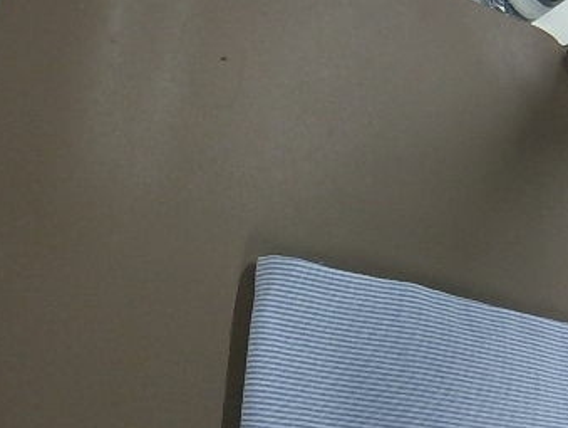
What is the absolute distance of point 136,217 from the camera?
358 millimetres

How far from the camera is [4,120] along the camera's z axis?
339 mm

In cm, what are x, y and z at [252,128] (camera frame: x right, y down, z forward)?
(-1.7, -4.4, 40.3)

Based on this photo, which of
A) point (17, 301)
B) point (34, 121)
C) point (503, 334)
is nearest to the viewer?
point (17, 301)

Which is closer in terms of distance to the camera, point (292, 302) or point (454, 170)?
point (292, 302)

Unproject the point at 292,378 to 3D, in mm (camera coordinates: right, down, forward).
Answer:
(4, 77, 371)

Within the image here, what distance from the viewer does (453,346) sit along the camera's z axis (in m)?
0.422

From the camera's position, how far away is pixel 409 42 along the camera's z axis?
0.475 metres

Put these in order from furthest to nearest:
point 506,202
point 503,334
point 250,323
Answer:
1. point 506,202
2. point 503,334
3. point 250,323

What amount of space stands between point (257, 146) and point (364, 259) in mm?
83

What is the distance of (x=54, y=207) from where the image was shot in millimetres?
340

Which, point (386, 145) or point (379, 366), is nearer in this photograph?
point (379, 366)

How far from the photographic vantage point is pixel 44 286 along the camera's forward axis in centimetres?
33.0

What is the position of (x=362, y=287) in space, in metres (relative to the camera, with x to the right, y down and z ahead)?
(0.040, 0.038, 0.406)

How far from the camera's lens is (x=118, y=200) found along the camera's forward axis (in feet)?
1.167

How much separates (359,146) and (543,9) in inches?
12.40

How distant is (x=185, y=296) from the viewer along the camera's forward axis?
0.360m

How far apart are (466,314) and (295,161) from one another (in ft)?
0.416

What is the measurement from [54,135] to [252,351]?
13.4 cm

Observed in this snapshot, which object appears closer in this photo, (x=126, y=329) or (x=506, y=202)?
(x=126, y=329)

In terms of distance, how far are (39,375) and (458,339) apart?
0.722 feet

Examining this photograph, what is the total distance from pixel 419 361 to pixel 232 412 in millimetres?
107

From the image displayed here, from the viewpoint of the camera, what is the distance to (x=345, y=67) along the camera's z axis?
0.445m
